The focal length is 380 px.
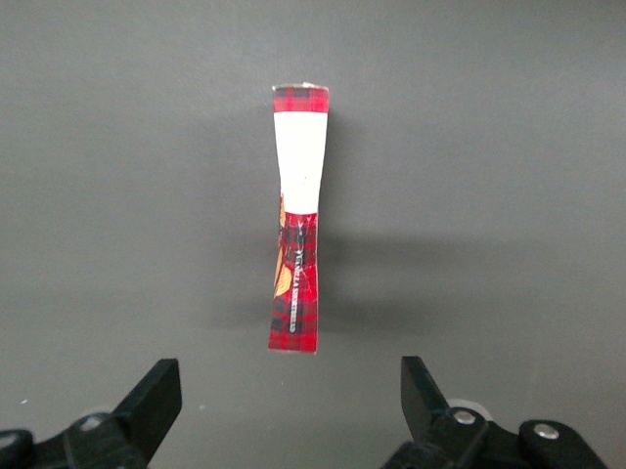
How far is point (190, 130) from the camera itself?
37.6 centimetres

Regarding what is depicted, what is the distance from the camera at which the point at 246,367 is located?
0.431m

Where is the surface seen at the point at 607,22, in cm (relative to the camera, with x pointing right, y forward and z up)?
(26.9, 34.9, 20.0)

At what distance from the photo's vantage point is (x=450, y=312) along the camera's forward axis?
0.413 m

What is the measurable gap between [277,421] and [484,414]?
24.2 centimetres

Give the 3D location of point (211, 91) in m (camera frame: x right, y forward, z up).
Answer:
(-0.101, 0.367, 0.144)

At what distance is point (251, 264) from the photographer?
40.5cm

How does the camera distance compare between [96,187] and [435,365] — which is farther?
[435,365]

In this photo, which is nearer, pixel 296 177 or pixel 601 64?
pixel 296 177

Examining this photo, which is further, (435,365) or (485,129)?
(435,365)

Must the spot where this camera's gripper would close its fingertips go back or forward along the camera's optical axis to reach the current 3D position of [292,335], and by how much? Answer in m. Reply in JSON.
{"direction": "forward", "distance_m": 0.148}

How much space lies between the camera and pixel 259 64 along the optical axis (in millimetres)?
362

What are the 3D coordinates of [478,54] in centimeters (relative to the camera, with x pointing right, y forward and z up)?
(15.4, 35.6, 17.6)

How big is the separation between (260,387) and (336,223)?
0.691 ft

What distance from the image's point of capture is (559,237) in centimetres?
39.3

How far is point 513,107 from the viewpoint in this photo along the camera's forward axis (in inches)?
14.42

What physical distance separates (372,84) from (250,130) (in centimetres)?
12.6

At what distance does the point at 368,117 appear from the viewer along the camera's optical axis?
37.1 centimetres

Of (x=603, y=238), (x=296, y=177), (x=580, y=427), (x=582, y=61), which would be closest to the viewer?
(x=296, y=177)

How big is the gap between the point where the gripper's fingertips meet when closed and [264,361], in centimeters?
28.3

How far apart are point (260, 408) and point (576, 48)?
1.628 feet

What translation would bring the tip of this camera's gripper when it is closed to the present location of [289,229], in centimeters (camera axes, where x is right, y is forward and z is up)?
(-0.8, 12.7, 6.0)

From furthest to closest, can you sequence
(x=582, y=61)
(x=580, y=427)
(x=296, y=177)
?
(x=580, y=427) → (x=582, y=61) → (x=296, y=177)

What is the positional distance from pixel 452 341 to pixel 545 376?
0.384 feet

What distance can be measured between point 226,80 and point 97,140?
14.4cm

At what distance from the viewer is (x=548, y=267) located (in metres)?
0.400

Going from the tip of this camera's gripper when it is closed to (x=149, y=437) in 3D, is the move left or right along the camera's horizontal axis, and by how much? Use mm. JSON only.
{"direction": "left", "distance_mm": 42}
